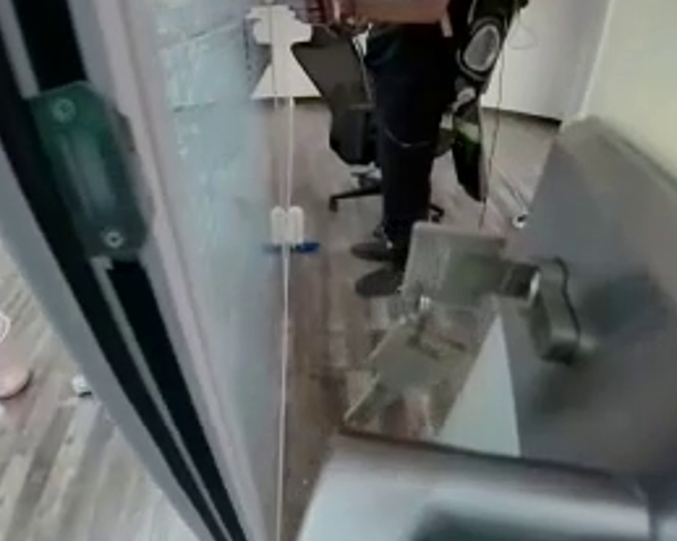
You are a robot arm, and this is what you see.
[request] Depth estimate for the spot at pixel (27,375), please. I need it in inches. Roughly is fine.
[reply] 46in.
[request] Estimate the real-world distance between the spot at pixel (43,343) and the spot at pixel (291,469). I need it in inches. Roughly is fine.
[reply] 45in.
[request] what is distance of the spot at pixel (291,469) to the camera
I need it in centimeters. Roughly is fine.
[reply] 104cm.
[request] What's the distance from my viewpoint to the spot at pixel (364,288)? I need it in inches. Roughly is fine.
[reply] 68in.
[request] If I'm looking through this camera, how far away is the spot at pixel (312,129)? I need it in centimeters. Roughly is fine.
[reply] 350cm.
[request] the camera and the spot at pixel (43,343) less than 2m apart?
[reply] Yep.
